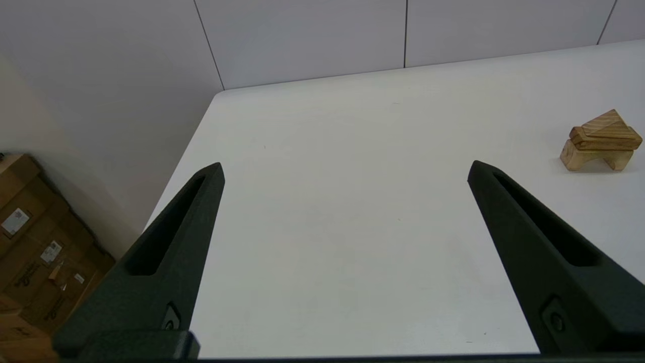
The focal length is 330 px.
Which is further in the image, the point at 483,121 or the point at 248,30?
the point at 248,30

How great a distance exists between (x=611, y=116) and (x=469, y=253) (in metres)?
0.245

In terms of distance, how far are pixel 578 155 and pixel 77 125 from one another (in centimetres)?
98.8

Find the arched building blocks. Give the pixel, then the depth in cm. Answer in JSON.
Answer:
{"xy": [579, 156], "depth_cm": 39.2}

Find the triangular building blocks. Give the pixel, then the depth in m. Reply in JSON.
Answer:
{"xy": [605, 122], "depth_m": 0.382}

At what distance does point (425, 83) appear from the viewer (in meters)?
0.632

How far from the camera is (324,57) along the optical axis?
2.220 ft

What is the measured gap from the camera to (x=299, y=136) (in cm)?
53.9

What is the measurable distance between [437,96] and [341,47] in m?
0.222

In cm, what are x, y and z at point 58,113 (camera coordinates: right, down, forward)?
(-62.5, -16.8, 74.7)

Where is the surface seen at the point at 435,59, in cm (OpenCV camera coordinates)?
(22.9, -26.6, 68.4)

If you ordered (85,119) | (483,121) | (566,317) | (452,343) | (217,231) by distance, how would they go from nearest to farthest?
1. (566,317)
2. (452,343)
3. (217,231)
4. (483,121)
5. (85,119)

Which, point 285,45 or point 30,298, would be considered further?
point 30,298

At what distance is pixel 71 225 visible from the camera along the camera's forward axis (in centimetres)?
104.5

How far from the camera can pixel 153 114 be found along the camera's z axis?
2.482 feet

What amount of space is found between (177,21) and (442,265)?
0.636m

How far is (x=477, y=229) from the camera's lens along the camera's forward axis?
0.356 metres

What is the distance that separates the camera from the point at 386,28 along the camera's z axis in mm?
639

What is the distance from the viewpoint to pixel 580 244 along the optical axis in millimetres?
81

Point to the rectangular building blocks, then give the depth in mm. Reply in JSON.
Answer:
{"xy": [605, 142], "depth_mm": 378}
